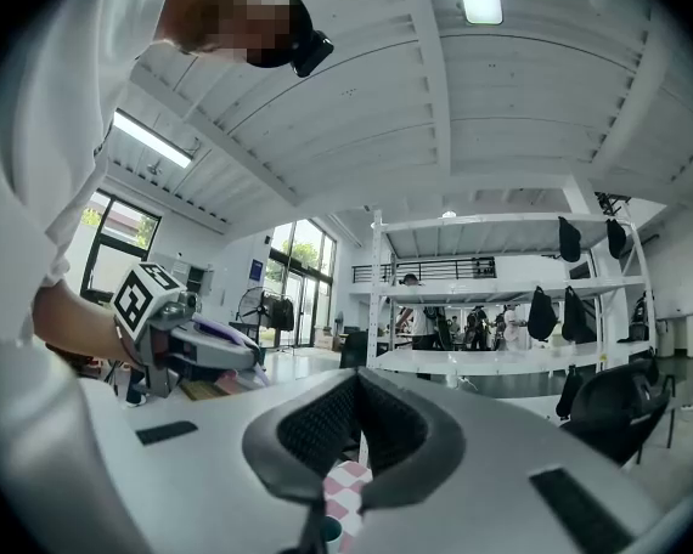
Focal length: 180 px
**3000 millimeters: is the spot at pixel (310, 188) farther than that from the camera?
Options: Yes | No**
No

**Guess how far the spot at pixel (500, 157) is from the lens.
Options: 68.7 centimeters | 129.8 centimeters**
129.8 centimeters

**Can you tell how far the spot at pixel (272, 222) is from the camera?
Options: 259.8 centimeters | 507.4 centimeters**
259.8 centimeters

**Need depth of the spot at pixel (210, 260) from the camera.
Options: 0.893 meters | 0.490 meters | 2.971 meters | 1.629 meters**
2.971 meters

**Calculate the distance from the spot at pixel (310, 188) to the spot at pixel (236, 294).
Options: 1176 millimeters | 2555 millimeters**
2555 millimeters

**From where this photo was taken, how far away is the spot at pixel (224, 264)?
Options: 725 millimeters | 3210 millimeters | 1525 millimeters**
3210 millimeters

